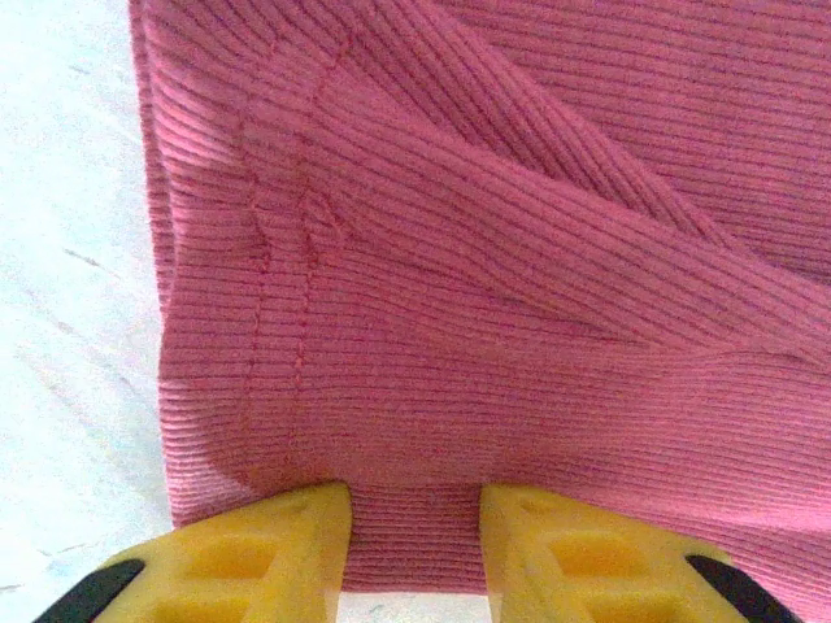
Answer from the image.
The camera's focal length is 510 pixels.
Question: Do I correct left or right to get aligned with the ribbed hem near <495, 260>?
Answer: Right.

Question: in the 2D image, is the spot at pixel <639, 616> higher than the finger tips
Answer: No.

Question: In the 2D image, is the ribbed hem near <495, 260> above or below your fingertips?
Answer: Above.

